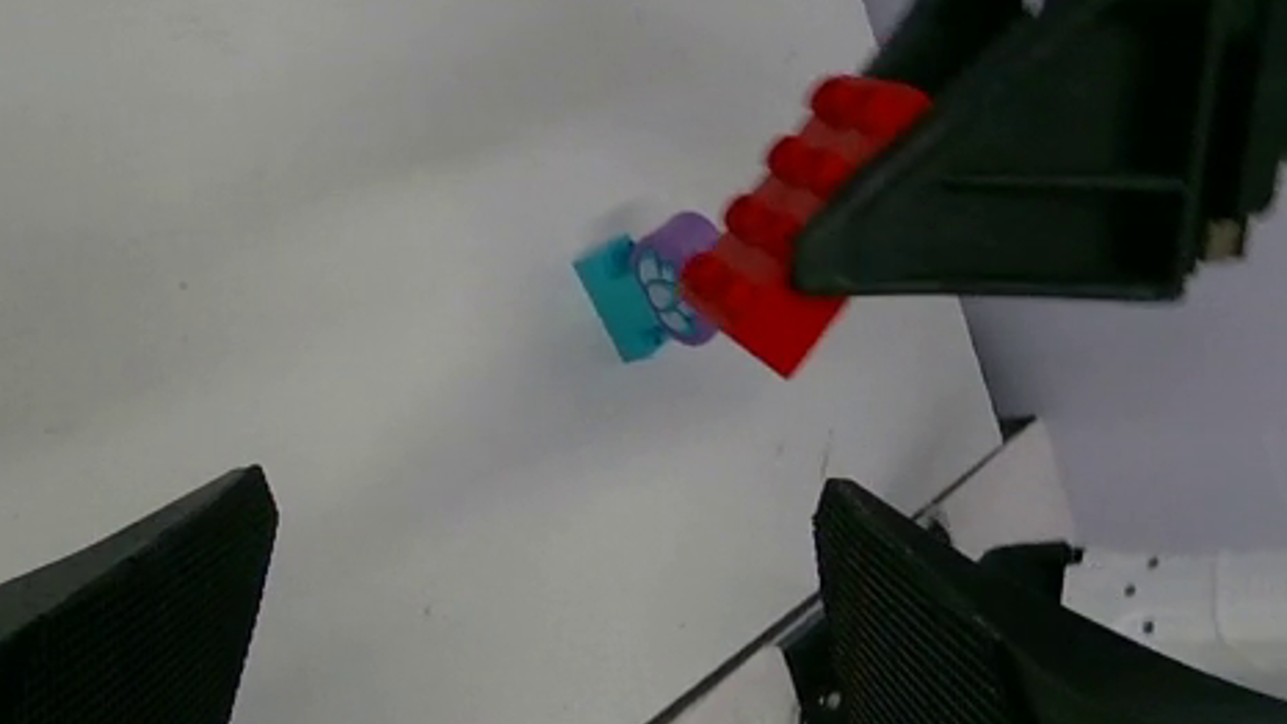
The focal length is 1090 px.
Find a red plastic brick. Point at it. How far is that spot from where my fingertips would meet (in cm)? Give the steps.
Where the fingertips would meet: pixel (538, 492), depth ≈ 14.9 cm
Red plastic brick: pixel (736, 286), depth ≈ 22.6 cm
Ahead = object depth − fingertip depth = 22.6 − 14.9 = 7.7 cm
Right of the fingertips ≈ 3.8 cm
Down from the fingertips ≈ -3.4 cm
Distance = √(ahead² + right² + down²) = √(7.7² + 3.8² + (-3.4)²) = 9.2 cm
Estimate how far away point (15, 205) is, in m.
0.406
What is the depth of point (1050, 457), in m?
0.889
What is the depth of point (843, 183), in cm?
22.3
